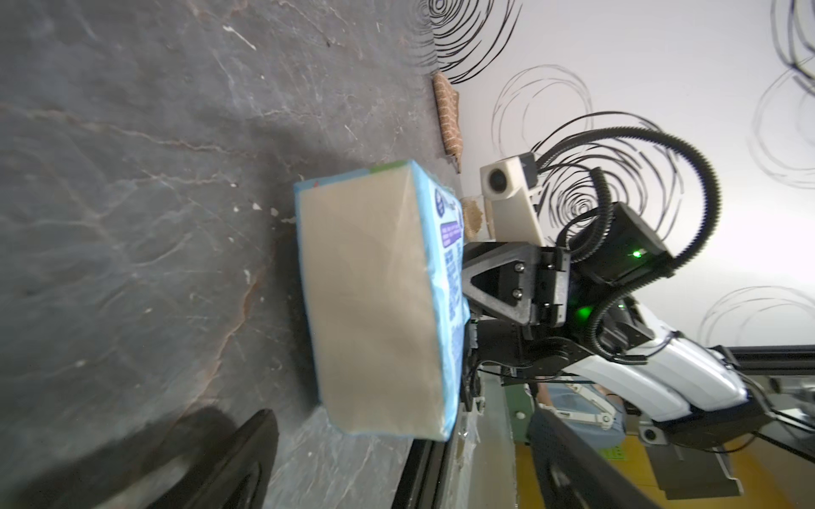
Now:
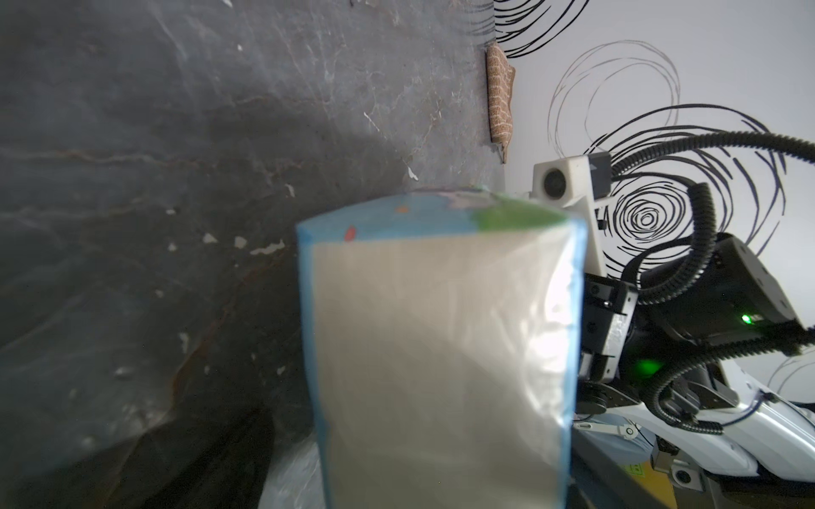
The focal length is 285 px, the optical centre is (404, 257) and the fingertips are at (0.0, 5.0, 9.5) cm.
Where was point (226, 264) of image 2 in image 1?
[268, 226]
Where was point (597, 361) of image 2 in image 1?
[551, 309]
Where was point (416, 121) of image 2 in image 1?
[383, 134]
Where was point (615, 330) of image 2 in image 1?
[560, 284]
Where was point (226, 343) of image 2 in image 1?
[272, 283]
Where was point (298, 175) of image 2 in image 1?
[305, 168]
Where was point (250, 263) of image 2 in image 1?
[281, 227]
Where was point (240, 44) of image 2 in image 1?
[263, 74]
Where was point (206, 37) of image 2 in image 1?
[243, 70]
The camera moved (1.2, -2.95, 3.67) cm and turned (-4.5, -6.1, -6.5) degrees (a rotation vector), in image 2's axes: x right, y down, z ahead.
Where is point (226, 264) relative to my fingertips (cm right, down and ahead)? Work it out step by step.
In image 1: (268, 226)
Lens distortion: small
With the camera's turn undone = (268, 226) rotated by (4.5, 6.1, 6.5) degrees = (307, 192)
Disparity in x = 307 - 226 = 81 px
Pixels from centre = 307 - 404 = -97 px
Depth = (focal length * move right - pixels from centre * move ahead) / disparity = (285 * 1.2 - (-97) * 3.67) / 81 = (342 - (-355.99)) / 81 = 697.99 / 81 = 8.6 cm
Right of the camera = (x - centre x) * depth / focal length = (226 - 404) * 8.6 / 285 = -5.4 cm
Down from the camera = (y - centre y) * depth / focal length = (264 - 257) * 8.6 / 285 = 0.2 cm
From the fingertips = (right, down, depth) - fingertips = (-5.4, 0.2, 8.6) - (0.0, 5.0, 9.5) = (-5.4, -4.8, -0.9) cm
If I closed now, would that point be between the fingertips? no
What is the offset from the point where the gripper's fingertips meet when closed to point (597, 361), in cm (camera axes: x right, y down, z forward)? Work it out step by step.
In image 1: (551, 309)
Lens distortion: small
With the camera's turn undone = (551, 309) rotated by (4.5, 6.1, 6.5) degrees = (583, 307)
Disparity in y = 307 - 361 = -54 px
Pixels from centre = 307 - 257 = 50 px
Depth = (focal length * move down - pixels from centre * move ahead) / disparity = (285 * (-2.95) - 50 * 3.67) / (-54) = (-840.75 - 183.5) / (-54) = -1024.25 / (-54) = 19.0 cm
Right of the camera: about 12.9 cm
Down from the camera: about 6.5 cm
From the fingertips = (right, down, depth) - fingertips = (12.9, 6.5, 19.0) - (0.0, 5.0, 9.5) = (12.9, 1.5, 9.5) cm
If I closed now, would that point be between the fingertips? no
